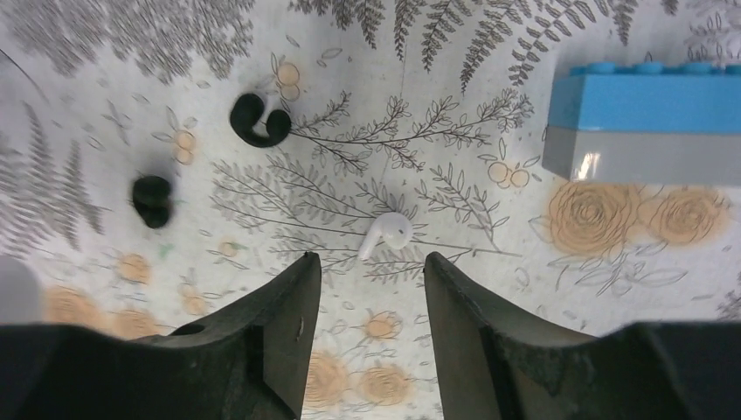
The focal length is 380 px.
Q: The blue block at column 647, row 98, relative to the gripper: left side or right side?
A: To grasp the blue block at column 647, row 98, the jaws have to slide right.
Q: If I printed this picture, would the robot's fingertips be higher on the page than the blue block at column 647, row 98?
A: No.
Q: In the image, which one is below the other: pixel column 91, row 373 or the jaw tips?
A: In the image, pixel column 91, row 373 is below the jaw tips.
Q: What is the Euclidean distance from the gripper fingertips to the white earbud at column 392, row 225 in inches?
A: The Euclidean distance from the gripper fingertips to the white earbud at column 392, row 225 is 1.6 inches.
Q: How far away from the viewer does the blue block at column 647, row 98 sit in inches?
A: The distance from the camera to the blue block at column 647, row 98 is 5.1 inches.
